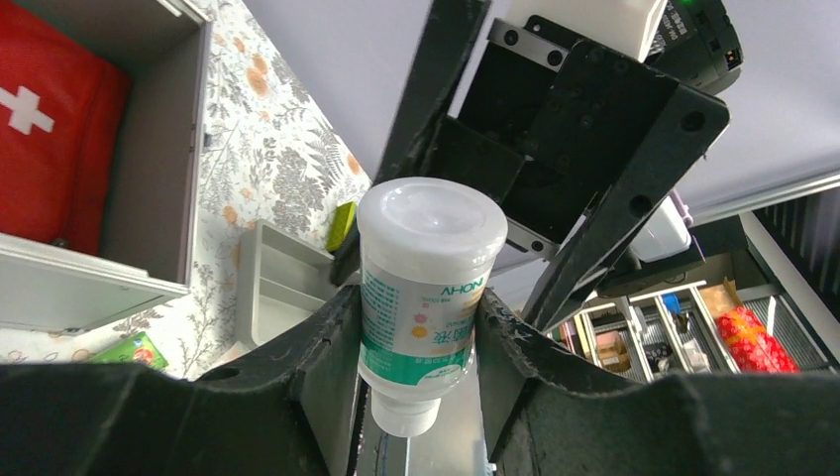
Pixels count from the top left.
Check whether the red fabric located at (53, 161) sits less than 50 cm away from the jaw tips.
Yes.
Please identify which of the white bottle located at (433, 225) and the green box located at (135, 349) is closest to the gripper fingertips.
The white bottle.
